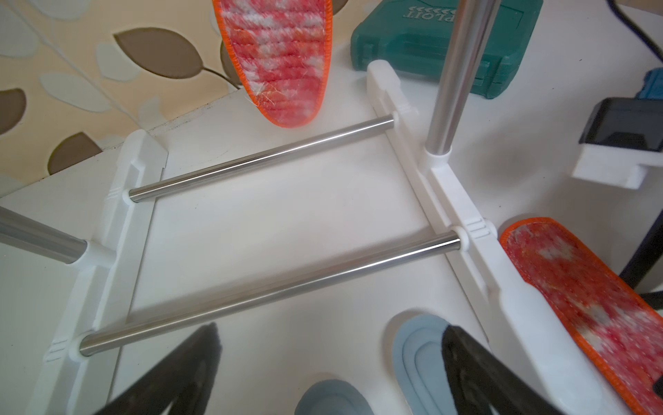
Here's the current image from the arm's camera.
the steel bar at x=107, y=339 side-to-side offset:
19 cm left
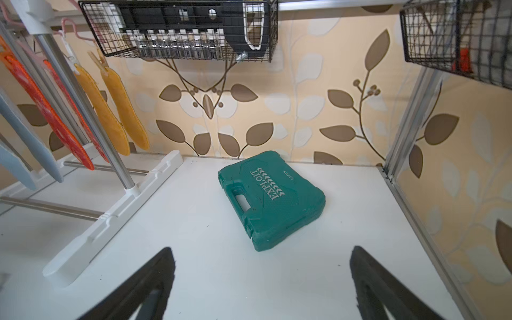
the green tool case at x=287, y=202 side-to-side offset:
6 cm right
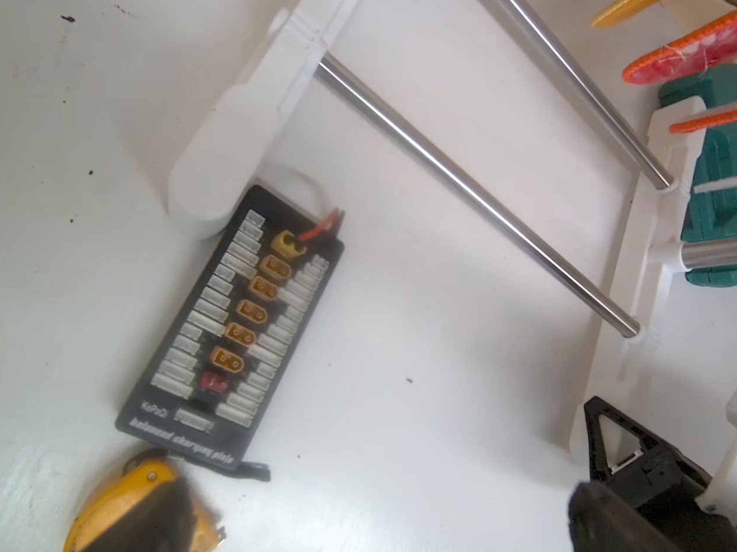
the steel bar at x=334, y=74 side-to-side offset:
3 cm left
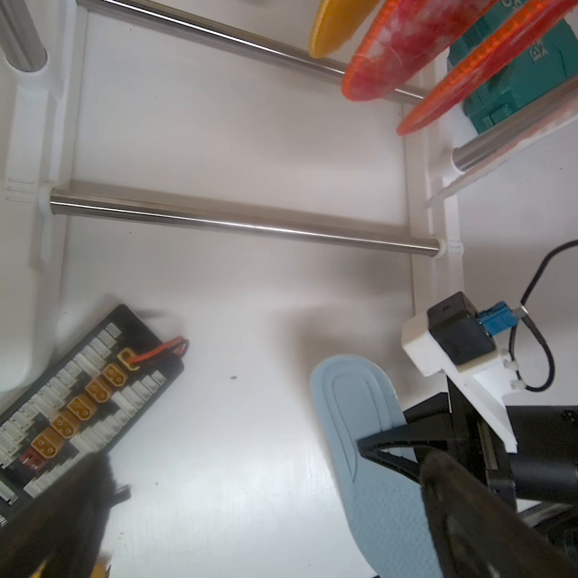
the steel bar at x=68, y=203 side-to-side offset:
14 cm left
